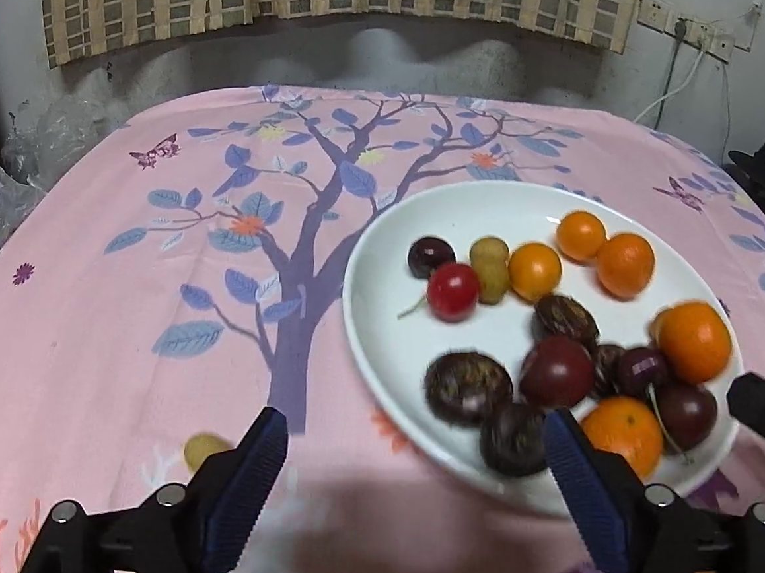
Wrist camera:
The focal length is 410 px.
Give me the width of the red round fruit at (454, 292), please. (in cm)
approximately 2.9 centimeters
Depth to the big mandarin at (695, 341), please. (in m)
approximately 0.153 meters
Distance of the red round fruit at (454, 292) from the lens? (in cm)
approximately 22.1 centimeters
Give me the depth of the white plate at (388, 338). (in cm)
approximately 21.7 centimeters
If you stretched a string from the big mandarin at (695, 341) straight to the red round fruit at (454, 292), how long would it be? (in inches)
approximately 5.1 inches
